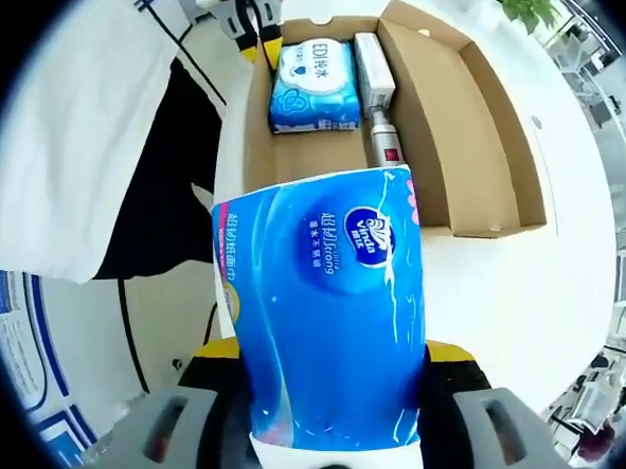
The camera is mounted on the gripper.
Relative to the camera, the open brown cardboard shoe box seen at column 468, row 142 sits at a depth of 17.3 centimeters.
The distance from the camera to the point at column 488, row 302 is 22.5 centimeters.
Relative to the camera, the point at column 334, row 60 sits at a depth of 20.4 centimeters.
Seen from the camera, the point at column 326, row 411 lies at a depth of 7.3 centimeters.
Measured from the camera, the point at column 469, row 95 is 19.1 centimeters away.
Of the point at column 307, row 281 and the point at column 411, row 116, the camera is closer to the point at column 307, row 281.
